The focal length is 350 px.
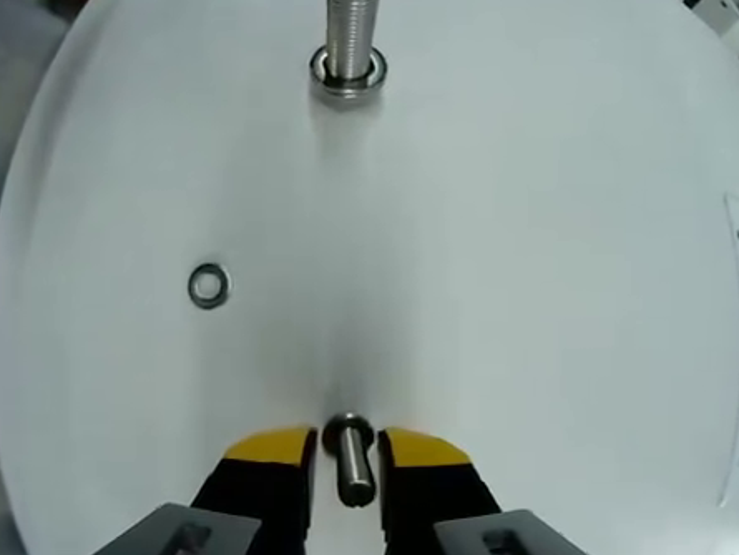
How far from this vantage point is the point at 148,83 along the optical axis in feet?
0.488

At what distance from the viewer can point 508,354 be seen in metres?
0.144

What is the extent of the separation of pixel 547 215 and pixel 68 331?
0.794ft

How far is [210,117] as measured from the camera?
0.148 metres

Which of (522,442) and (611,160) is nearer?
(522,442)

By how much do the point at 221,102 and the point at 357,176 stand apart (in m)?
0.081

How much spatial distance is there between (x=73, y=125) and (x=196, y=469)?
204mm

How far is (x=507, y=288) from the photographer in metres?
0.149

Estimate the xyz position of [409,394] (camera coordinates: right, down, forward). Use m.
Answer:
(0.017, 0.047, 0.137)

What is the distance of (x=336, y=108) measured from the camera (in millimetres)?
155

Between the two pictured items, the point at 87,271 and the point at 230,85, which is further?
the point at 230,85

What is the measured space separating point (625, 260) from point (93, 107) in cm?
32.0

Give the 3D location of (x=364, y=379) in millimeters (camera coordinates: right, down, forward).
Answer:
(-2, 40, 136)

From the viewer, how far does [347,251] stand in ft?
0.472

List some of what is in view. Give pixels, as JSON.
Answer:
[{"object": "small bolt", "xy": [351, 474]}]

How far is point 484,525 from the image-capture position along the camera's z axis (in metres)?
0.054

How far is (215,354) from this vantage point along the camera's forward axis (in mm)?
131

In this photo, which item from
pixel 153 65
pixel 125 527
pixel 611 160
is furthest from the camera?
pixel 611 160
